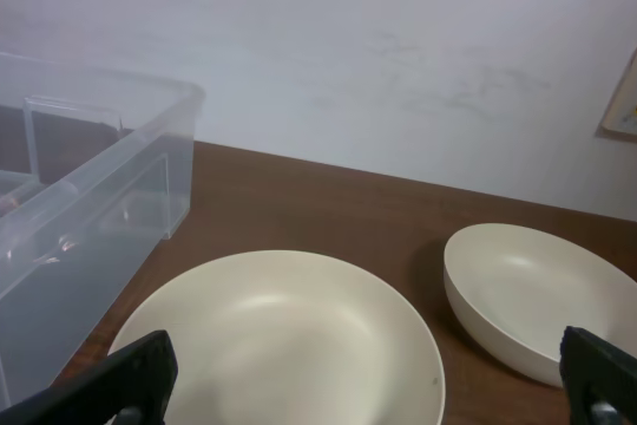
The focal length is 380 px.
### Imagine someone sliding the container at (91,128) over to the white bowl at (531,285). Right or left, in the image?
Right

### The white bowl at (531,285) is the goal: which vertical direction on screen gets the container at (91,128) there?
Down

